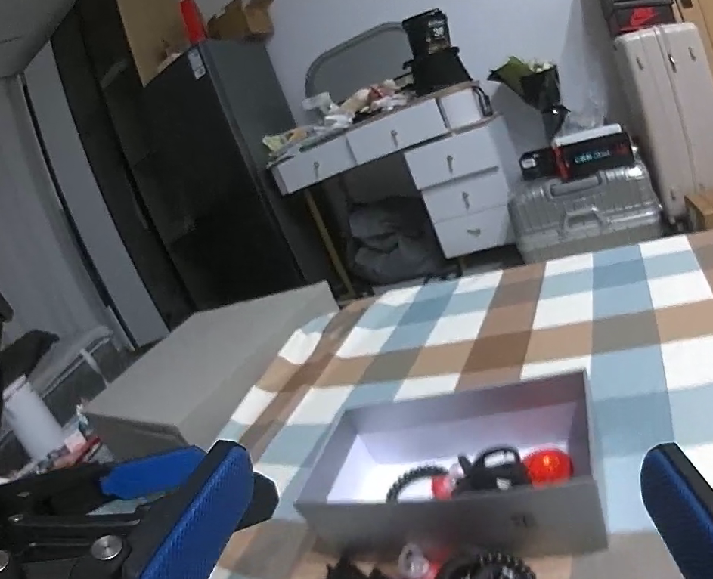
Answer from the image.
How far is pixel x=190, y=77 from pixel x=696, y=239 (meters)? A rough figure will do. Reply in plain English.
Around 2.1 meters.
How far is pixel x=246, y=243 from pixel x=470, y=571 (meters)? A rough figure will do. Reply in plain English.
Around 2.1 meters.
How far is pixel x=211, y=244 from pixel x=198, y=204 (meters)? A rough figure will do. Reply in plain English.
Around 0.2 meters.
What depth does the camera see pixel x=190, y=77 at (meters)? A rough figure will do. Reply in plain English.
I'd say 1.9 meters.
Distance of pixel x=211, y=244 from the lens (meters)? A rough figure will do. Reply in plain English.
Depth: 2.4 meters.
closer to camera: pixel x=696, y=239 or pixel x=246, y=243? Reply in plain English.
It looks like pixel x=696, y=239 is nearer.
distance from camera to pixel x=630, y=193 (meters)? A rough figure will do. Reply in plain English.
Around 1.2 meters.
